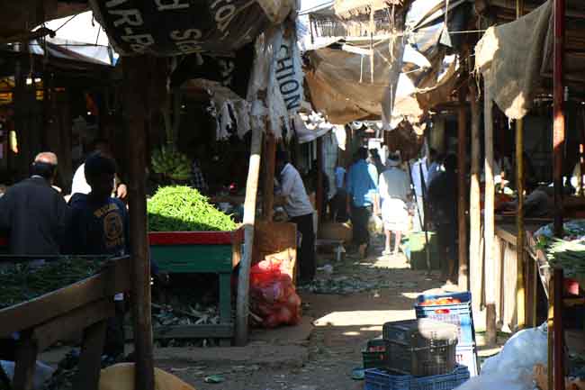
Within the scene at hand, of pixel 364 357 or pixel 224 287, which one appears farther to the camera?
pixel 224 287

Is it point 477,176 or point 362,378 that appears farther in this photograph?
point 477,176

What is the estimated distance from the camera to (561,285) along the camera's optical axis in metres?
4.24

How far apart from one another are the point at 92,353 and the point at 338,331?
19.8 feet

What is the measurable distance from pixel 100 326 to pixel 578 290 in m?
4.24

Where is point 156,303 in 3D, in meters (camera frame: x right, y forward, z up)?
(-1.54, 9.44, -1.22)

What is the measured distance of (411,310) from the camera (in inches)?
442

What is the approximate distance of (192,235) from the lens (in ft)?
29.3

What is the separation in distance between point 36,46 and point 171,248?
152 inches

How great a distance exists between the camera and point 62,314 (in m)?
3.89

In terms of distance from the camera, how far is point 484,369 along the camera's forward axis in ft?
20.0

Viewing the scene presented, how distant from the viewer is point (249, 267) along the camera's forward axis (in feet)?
30.3

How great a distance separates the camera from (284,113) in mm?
7820

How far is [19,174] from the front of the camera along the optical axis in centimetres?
1177

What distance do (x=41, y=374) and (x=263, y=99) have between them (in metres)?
4.14

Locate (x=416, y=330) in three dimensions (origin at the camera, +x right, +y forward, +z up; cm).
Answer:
(100, 670, -109)

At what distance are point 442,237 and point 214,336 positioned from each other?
644 centimetres

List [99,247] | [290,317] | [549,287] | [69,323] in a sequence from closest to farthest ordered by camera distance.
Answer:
[69,323]
[549,287]
[99,247]
[290,317]

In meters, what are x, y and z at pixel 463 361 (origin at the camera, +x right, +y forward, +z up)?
(1.46, 7.10, -1.42)

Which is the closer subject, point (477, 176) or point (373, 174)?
point (477, 176)

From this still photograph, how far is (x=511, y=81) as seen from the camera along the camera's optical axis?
5.85 meters

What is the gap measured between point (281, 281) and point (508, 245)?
268 centimetres

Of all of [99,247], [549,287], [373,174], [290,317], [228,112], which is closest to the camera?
[549,287]
